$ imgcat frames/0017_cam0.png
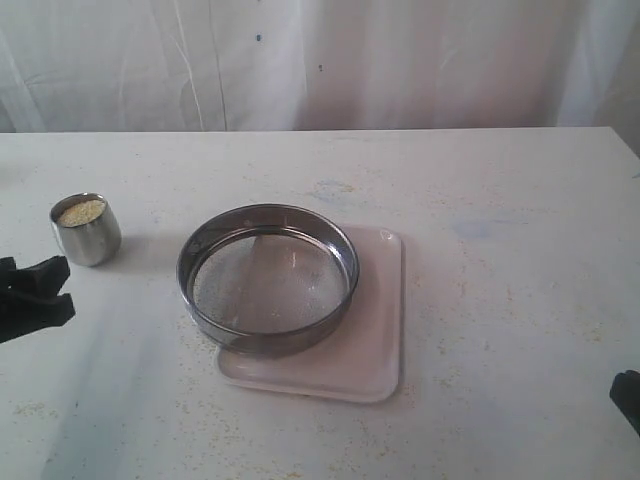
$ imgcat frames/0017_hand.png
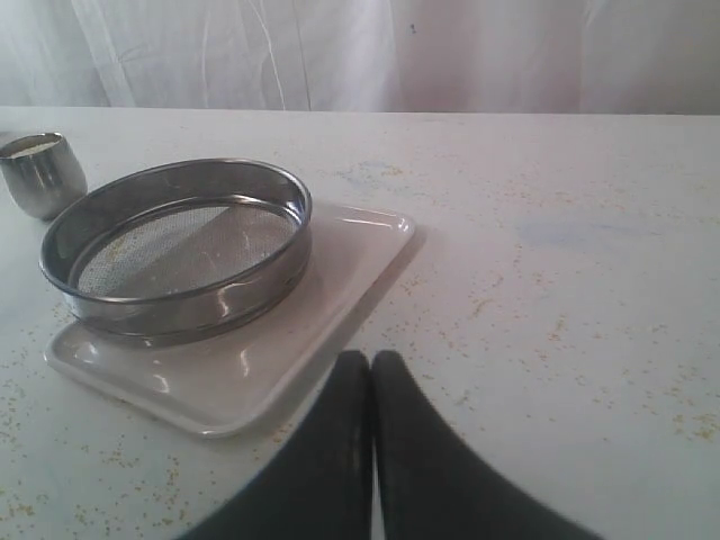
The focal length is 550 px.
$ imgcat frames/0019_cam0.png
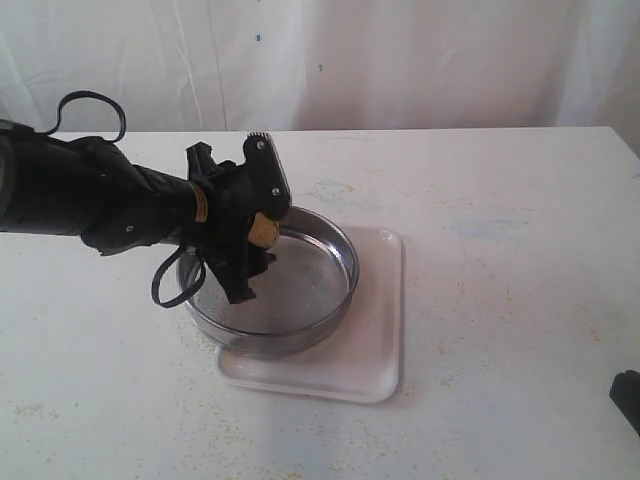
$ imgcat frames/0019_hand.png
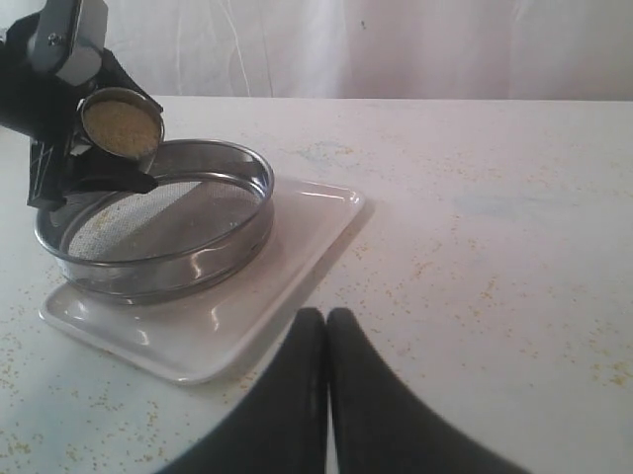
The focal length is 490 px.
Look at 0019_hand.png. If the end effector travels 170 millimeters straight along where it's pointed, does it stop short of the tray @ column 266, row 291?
yep
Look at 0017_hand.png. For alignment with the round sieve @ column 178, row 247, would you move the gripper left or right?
Left, as far as I can tell.
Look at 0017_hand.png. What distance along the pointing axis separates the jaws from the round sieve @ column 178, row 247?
Estimated 367 millimeters.
